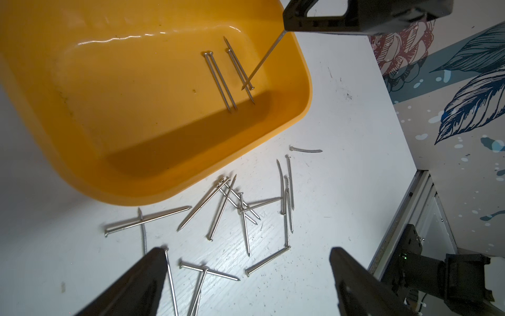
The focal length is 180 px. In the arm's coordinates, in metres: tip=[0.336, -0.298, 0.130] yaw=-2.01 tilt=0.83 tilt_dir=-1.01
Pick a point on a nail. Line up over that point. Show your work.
Nail: at (183, 208)
Going straight down, the gripper lands at: (196, 223)
Error right in the picture: about -0.015 m
Error up in the picture: about 0.015 m
Picture right, in the arm's axes = (cos(yaw), sin(yaw)) = (cos(-2.01), sin(-2.01)) = (-0.425, -0.905)
Picture up, in the arm's axes = (-sin(yaw), cos(yaw)) = (0.905, -0.425)
Move = error right * picture right + error up * picture up = -0.015 * (-0.425, -0.905) + 0.015 * (0.905, -0.425) = (0.020, 0.007) m
New position = tip + move = (0.336, -0.298) + (0.020, 0.007) = (0.356, -0.291) m
Length of the move = sqrt(0.020^2 + 0.007^2) = 0.021 m
Lined up already (within 0.02 m)? 0.021 >= 0.02, so no
